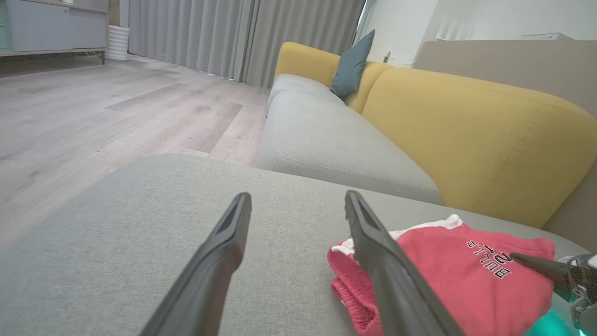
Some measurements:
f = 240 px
* **the teal pillow @ column 350, row 66–the yellow backrest @ column 474, row 132 distance:** 52.6 inches
* **nearest pick (the yellow backrest @ column 474, row 132, the teal pillow @ column 350, row 66):** the yellow backrest
* **shallower of the point at column 504, row 6 and the point at column 129, row 293:** the point at column 129, row 293
* **farther target (the point at column 47, row 193, the point at column 346, row 93):** the point at column 346, row 93
* **sensor-to-point at column 223, row 167 distance:** 17.4 inches
* **distance the point at column 358, row 61 to the point at column 346, row 93:** 9.4 inches
